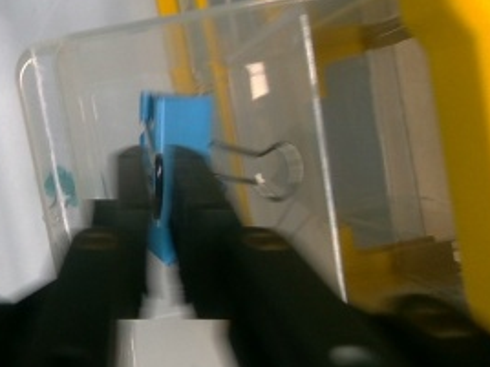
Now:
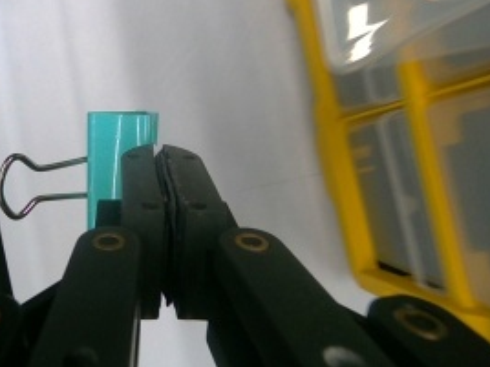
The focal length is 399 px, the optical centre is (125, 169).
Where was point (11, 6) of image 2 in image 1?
out of view
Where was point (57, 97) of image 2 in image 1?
out of view
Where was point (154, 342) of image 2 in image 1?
out of view
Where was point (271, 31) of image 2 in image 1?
hidden
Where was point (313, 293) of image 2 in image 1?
on the gripper
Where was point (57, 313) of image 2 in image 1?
on the gripper
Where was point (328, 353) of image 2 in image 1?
on the gripper
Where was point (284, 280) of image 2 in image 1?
on the gripper
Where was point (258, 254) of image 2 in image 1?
on the gripper
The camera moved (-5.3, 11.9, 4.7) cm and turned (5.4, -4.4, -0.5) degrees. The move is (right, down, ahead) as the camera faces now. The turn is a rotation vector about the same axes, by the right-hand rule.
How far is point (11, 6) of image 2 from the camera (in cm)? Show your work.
In image 1: out of view, so can't triangulate
Estimated depth ≈ 35.1 cm
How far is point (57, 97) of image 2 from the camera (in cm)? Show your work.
In image 1: out of view, so can't triangulate
Estimated depth ≈ 34.9 cm
